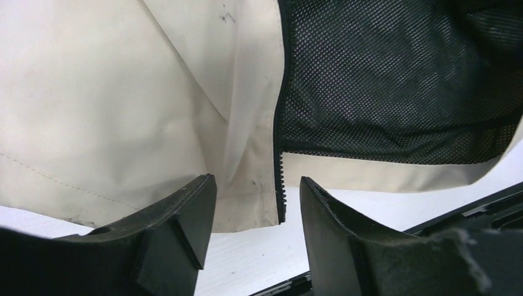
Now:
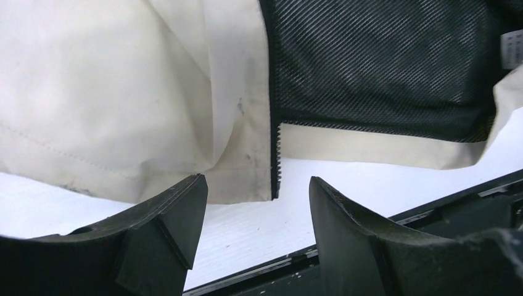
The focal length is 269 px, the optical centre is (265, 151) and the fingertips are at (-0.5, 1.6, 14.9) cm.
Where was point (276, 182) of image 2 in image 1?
[282, 205]
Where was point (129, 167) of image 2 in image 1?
[138, 198]
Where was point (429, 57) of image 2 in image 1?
[419, 91]
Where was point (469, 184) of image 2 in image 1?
[455, 206]
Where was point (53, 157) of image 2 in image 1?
[59, 190]
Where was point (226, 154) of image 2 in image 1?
[233, 183]
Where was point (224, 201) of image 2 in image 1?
[231, 228]
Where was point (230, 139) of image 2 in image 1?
[240, 169]
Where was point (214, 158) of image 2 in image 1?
[222, 189]
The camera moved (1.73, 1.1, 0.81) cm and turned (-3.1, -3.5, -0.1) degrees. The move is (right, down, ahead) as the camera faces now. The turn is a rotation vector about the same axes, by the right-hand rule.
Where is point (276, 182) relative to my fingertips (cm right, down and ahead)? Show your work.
Match in image 1: (282, 205)
Lens distortion: small
Corrected for the turn = (282, 205) rotated by (3.1, 3.5, 0.1) degrees = (298, 190)
Shift in x = 298 - 276 = 22 px
Pixels from centre = 298 - 265 = 33 px
Depth = (focal length · move right - pixels from centre · move ahead) / shift = (269 · 1.73 - 33 · 0.81) / 22 = (465.37 - 26.73) / 22 = 438.64 / 22 = 19.9 cm
Right of the camera = (x - centre x) · depth / focal length = (276 - 265) · 19.9 / 269 = 0.8 cm
Down from the camera = (y - centre y) · depth / focal length = (182 - 151) · 19.9 / 269 = 2.3 cm
Offset = (right, down, depth) - fingertips = (0.8, 2.3, 19.9) - (-0.5, 1.6, 14.9) = (1.3, 0.7, 5.0) cm
Between the fingers? no
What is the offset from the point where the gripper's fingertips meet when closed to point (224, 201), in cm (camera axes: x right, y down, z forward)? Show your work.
Match in image 1: (231, 228)
Lens distortion: small
Corrected for the turn = (231, 228) rotated by (3.1, 3.5, 0.1) degrees = (248, 212)
Shift in x = 248 - 224 = 24 px
Pixels from centre = 248 - 265 = -17 px
Depth = (focal length · move right - pixels from centre · move ahead) / shift = (269 · 1.73 - (-17) · 0.81) / 24 = (465.37 - (-13.77)) / 24 = 479.14 / 24 = 20.0 cm
Right of the camera = (x - centre x) · depth / focal length = (224 - 265) · 20.0 / 269 = -3.0 cm
Down from the camera = (y - centre y) · depth / focal length = (201 - 151) · 20.0 / 269 = 3.7 cm
Offset = (right, down, depth) - fingertips = (-3.0, 3.7, 20.0) - (-0.5, 1.6, 14.9) = (-2.5, 2.1, 5.1) cm
Between the fingers? no
